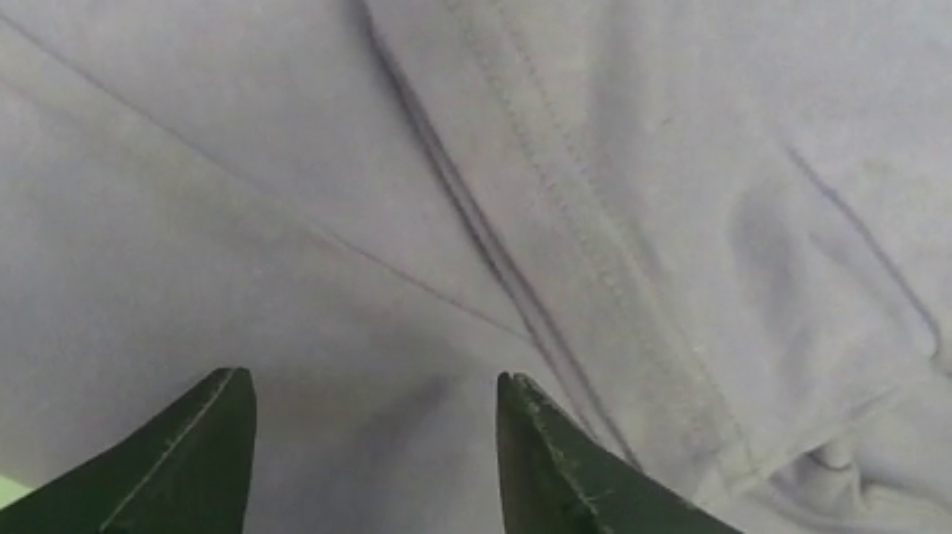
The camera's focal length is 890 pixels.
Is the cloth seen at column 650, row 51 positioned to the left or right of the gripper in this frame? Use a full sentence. Horizontally, the cloth seen at column 650, row 51 is offset from the gripper to the right.
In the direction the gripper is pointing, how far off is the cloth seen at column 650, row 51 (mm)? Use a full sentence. The approach depth from the fingertips to the cloth seen at column 650, row 51 is about 65 millimetres.
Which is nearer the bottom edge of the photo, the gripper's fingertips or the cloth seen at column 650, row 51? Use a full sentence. The gripper's fingertips are closer to the bottom edge than the cloth seen at column 650, row 51.
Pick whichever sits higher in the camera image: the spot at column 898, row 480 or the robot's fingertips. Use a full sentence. The robot's fingertips are higher in the camera image.
